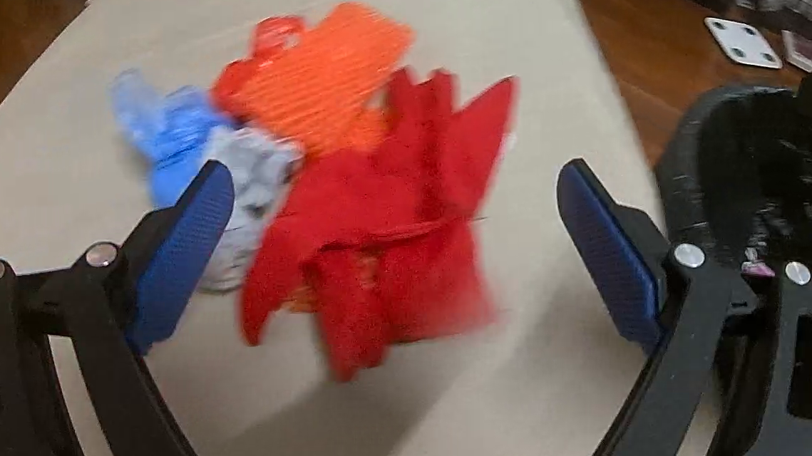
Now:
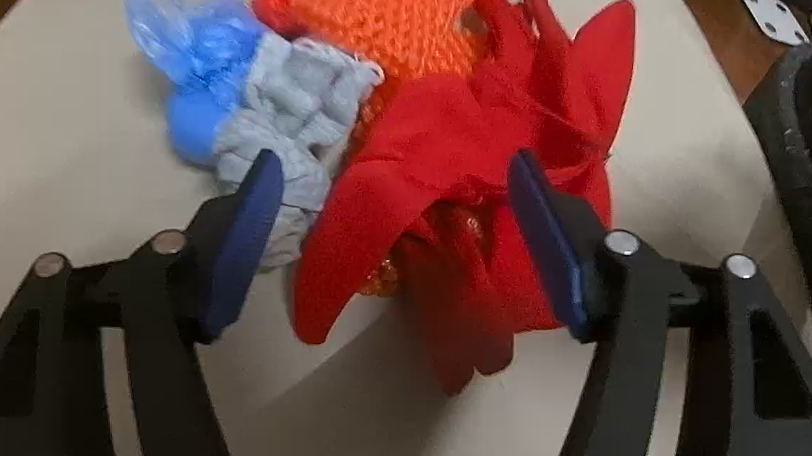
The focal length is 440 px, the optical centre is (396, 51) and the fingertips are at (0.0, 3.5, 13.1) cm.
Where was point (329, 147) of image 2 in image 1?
[263, 206]
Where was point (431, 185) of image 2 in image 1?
[328, 234]
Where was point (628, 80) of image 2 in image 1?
[498, 149]
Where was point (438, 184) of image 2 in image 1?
[333, 234]
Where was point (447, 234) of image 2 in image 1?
[342, 269]
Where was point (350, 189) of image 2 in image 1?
[271, 236]
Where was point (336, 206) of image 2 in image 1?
[263, 248]
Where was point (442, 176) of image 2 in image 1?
[337, 228]
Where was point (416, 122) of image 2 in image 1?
[320, 188]
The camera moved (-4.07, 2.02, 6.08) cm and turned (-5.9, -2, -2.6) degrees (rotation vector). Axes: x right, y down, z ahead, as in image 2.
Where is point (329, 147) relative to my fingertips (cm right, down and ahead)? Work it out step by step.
Same point in image 1: (263, 206)
Lens distortion: too large to triangulate
Depth by eye ~ 16.4 cm
Right of the camera = (x - centre x) * depth / focal length = (329 - 396) * 16.4 / 440 = -2.5 cm
Down from the camera = (y - centre y) * depth / focal length = (147 - 51) * 16.4 / 440 = 3.6 cm
From the fingertips = (right, down, depth) - fingertips = (-2.5, 3.6, 16.4) - (0.0, 3.5, 13.1) = (-2.5, 0.1, 3.3) cm
Between the fingers? no
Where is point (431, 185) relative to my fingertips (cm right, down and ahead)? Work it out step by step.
Same point in image 1: (328, 234)
Lens distortion: too large to triangulate
Depth by eye ~ 13.5 cm
Right of the camera ~ 1.1 cm
Down from the camera ~ 4.3 cm
From the fingertips = (right, down, depth) - fingertips = (1.1, 4.3, 13.5) - (0.0, 3.5, 13.1) = (1.1, 0.8, 0.4) cm
Between the fingers? yes
